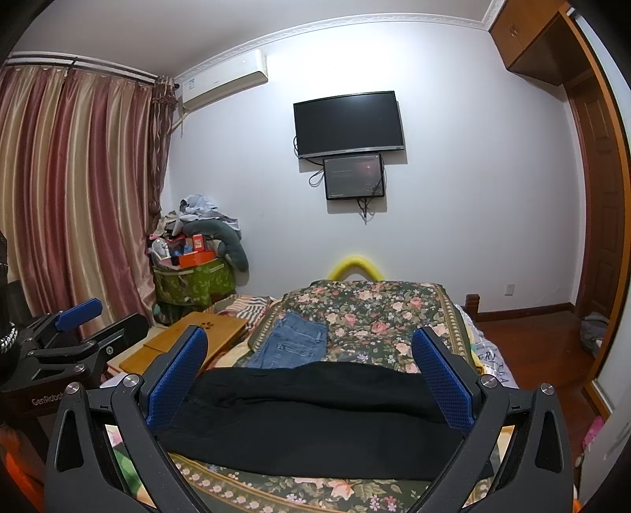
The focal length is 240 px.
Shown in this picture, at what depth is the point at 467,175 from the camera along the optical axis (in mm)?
1341

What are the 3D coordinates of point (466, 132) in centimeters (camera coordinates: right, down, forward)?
(110.3, -89.7, 125.9)

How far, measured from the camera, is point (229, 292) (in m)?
1.943

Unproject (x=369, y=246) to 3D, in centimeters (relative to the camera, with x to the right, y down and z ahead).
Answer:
(43.1, -10.9, 166.8)

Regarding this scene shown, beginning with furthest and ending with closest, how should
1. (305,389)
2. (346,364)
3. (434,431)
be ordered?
(346,364)
(305,389)
(434,431)

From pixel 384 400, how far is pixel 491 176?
168.7 centimetres

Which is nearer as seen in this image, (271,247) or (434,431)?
(434,431)

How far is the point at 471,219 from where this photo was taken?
4.614ft

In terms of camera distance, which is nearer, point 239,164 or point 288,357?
point 288,357

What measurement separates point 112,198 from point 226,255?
1.045 metres

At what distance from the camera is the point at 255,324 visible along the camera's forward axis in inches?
43.21

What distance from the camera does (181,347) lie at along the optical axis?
0.089 metres

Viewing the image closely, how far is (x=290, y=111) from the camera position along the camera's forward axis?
5.158 feet

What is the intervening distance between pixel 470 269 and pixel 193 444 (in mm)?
1838

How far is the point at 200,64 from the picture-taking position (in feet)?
5.057

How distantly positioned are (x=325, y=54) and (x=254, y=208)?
54.29 inches

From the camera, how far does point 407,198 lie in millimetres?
1511
